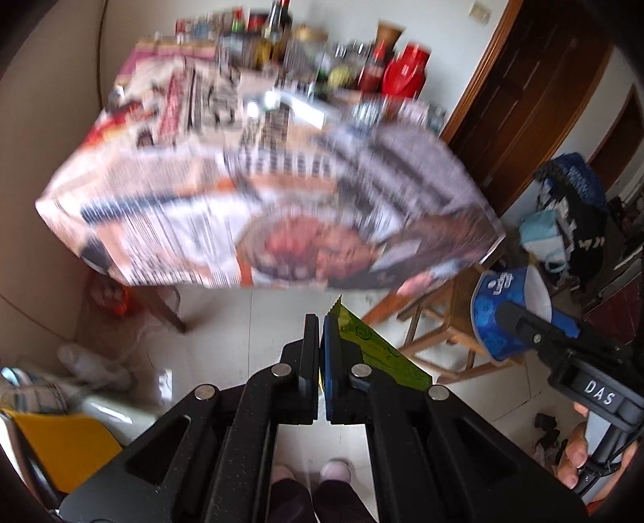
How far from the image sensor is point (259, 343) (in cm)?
84.0

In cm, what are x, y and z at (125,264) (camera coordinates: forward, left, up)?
(31.6, 32.6, -0.9)

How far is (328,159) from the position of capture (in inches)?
12.83

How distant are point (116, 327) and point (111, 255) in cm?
67.4

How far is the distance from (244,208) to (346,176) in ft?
0.458

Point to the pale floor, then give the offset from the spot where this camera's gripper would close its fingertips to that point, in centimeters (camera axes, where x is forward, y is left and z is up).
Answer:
[226,322], offset (71.8, 35.6, -19.9)

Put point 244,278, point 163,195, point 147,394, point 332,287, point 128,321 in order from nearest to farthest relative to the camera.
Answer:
1. point 163,195
2. point 244,278
3. point 332,287
4. point 147,394
5. point 128,321

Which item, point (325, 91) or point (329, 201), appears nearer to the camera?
point (329, 201)

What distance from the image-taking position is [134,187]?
232 mm

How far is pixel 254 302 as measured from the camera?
91.9 centimetres

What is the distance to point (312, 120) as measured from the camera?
385mm

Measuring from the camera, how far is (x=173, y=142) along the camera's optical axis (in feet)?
0.948

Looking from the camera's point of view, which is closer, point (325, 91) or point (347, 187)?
point (347, 187)

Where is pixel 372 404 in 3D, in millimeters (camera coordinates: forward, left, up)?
(62, -14, -42)

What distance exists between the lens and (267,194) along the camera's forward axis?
0.869 feet

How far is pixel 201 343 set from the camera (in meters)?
0.780

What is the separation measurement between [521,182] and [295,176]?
1.681m

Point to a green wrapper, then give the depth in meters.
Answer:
(376, 354), 0.123 meters

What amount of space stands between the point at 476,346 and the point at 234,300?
2.765 ft
